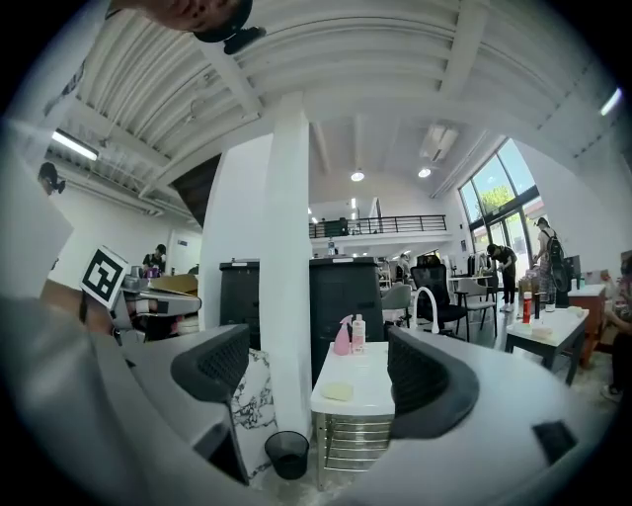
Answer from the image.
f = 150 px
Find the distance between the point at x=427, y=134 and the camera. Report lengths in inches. 129
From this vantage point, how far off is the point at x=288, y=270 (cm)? 72
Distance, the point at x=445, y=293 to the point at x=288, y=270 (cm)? 208
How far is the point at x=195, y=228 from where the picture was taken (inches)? 129
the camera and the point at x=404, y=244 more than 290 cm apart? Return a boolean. True
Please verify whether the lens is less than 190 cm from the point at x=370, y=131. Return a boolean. False
